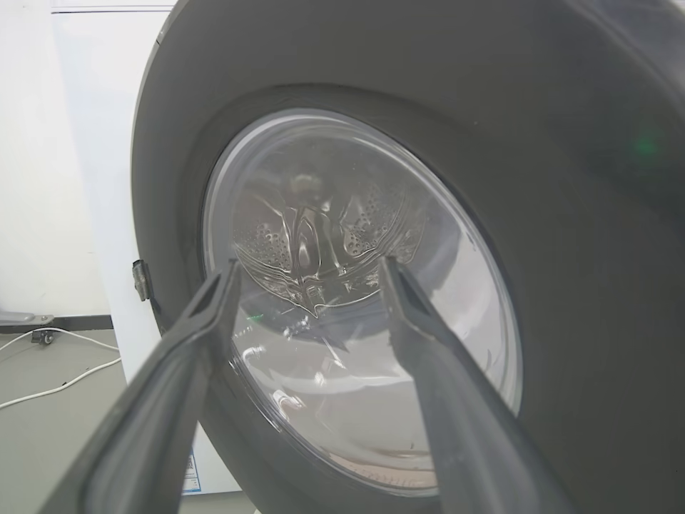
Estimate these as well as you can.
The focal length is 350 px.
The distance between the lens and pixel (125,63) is 34 cm.
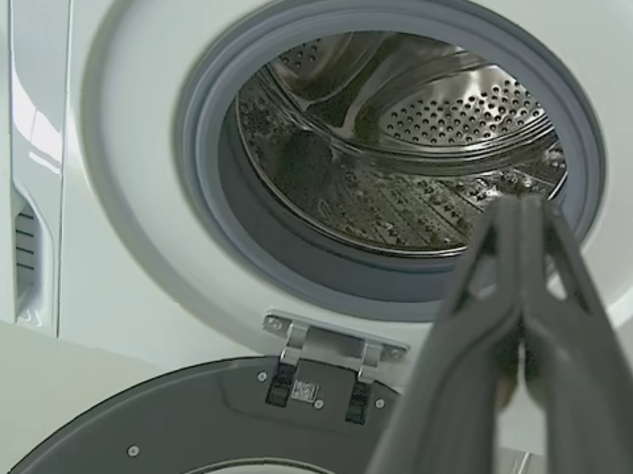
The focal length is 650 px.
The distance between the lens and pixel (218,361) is 72 cm.
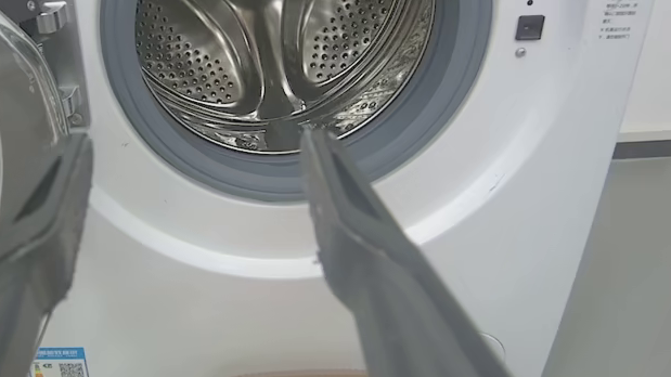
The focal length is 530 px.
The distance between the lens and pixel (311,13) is 83 cm.
